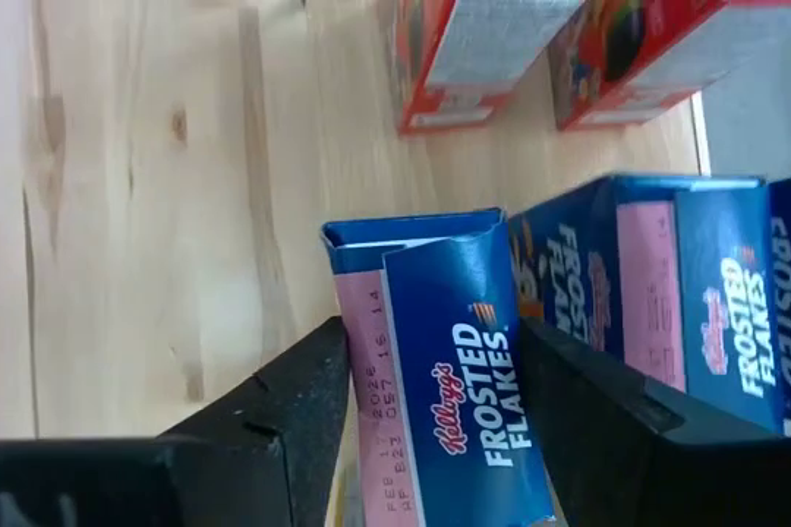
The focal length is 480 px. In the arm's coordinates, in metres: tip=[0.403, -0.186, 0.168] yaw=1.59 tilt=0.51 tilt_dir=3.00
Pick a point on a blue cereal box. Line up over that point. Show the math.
Blue cereal box: at (453, 473)
Spot straight below the gripper: (446, 341)
Error right in the picture ≈ 0.000 m
Error up in the picture ≈ -0.026 m
Picture right, in the arm's axes = (cos(yaw), sin(yaw)) = (cos(1.59), sin(1.59)) = (-0.019, 1.000)
Picture up, in the arm's axes = (-sin(yaw), cos(yaw)) = (-1.000, -0.019)
Move = error right × picture right + error up × picture up = 0.000 × (-0.019, 1.000) + (-0.026) × (-1.000, -0.019) = (0.026, 0.000) m
Target = tip + move = (0.403, -0.186) + (0.026, 0.000) = (0.429, -0.186) m
Length of the move = √(0.026² + 0.000²) = 0.026 m
Lined up to begin with (within 0.02 m)? 0.026 ≥ 0.02, so no
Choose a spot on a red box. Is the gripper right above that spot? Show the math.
Red box: at (466, 44)
Spot straight below the gripper: (446, 341)
Error right in the picture ≈ 0.011 m
Error up in the picture ≈ 0.088 m
Picture right, in the arm's axes = (cos(yaw), sin(yaw)) = (cos(1.59), sin(1.59)) = (-0.019, 1.000)
Picture up, in the arm's axes = (-sin(yaw), cos(yaw)) = (-1.000, -0.019)
Move = error right × picture right + error up × picture up = 0.011 × (-0.019, 1.000) + 0.088 × (-1.000, -0.019) = (-0.088, 0.009) m
Target = tip + move = (0.403, -0.186) + (-0.088, 0.009) = (0.315, -0.177) m
Length of the move = √((-0.088)² + 0.009²) = 0.088 m
Lined up (within 0.02 m)? 0.088 ≥ 0.02, so no
